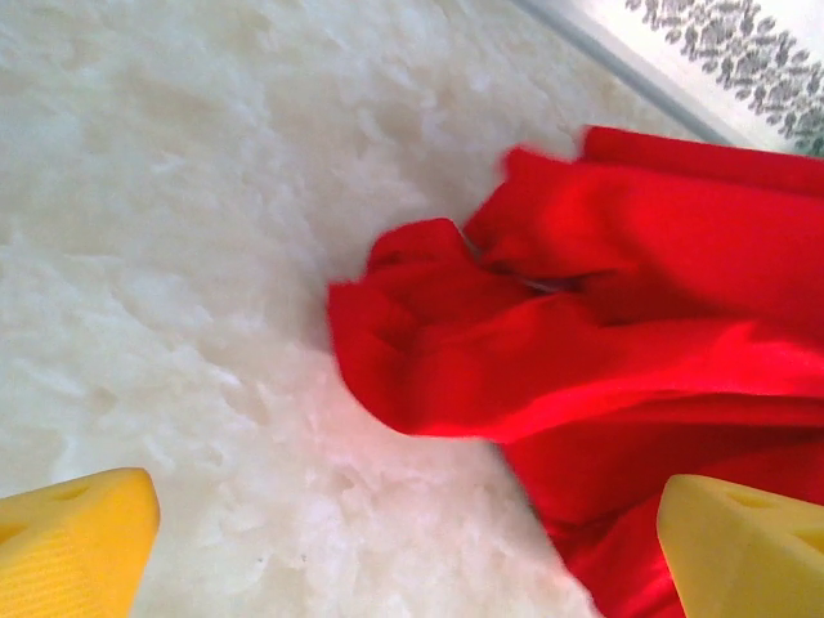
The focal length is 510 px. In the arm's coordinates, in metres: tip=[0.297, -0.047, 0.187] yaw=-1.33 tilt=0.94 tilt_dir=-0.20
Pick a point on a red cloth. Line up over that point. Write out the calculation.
Red cloth: pixel (674, 359)
Where the gripper would land: (217, 500)
Offset right in the image ≈ 0.126 m
Offset up in the image ≈ 0.049 m
Image right, in the arm's axes = (cos(yaw), sin(yaw)) = (cos(-1.33), sin(-1.33)) = (0.238, -0.971)
Image up, in the arm's axes = (-sin(yaw), cos(yaw)) = (0.971, 0.238)
Move = offset right × image right + offset up × image up = 0.126 × (0.238, -0.971) + 0.049 × (0.971, 0.238) = (0.078, -0.111) m
Goal = tip + move = (0.297, -0.047) + (0.078, -0.111) = (0.375, -0.158) m
Length of the move = √(0.078² + (-0.111)²) = 0.136 m
Lined up before moving (within 0.02 m)? 0.136 ≥ 0.02, so no
